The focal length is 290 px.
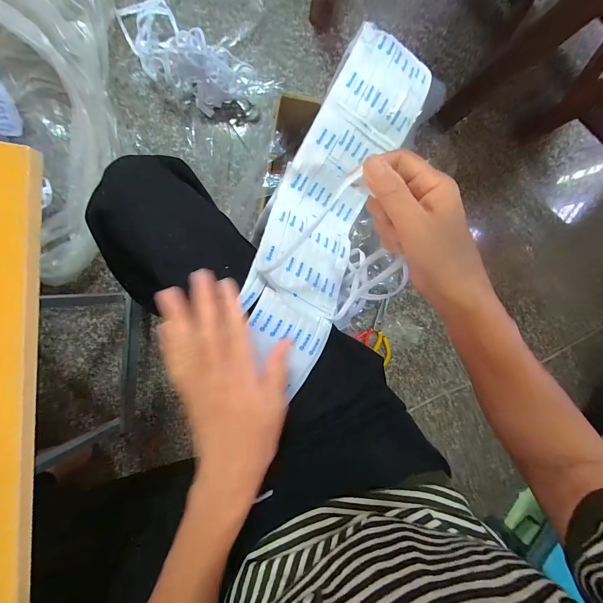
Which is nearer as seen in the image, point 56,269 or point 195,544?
point 195,544

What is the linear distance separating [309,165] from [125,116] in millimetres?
637

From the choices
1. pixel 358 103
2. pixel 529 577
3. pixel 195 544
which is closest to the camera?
pixel 529 577

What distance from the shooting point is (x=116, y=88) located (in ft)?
2.237

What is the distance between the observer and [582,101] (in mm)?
726

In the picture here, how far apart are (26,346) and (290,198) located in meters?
0.296

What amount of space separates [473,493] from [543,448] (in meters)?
0.742

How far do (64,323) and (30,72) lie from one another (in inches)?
21.09

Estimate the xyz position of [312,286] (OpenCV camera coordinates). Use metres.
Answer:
(0.013, -0.016, 0.325)

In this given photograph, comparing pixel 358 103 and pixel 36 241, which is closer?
pixel 36 241

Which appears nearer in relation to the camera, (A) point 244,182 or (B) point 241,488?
(B) point 241,488

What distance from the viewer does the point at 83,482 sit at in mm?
640

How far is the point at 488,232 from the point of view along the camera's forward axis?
889mm

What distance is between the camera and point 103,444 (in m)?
0.688

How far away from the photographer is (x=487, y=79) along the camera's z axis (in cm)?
72.8

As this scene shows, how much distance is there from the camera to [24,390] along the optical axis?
18.1 centimetres

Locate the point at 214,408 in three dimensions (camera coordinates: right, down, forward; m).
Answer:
(-0.068, 0.083, 0.223)

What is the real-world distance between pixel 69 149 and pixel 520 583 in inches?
39.42

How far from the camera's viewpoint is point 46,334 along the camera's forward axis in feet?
2.277

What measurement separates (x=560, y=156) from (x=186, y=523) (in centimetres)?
114.0

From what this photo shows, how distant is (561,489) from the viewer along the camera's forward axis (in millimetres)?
239

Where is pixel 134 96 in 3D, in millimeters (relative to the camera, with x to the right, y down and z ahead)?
(-416, -510, 714)

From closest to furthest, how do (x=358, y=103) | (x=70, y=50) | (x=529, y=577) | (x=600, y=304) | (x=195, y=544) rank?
1. (x=529, y=577)
2. (x=195, y=544)
3. (x=358, y=103)
4. (x=70, y=50)
5. (x=600, y=304)
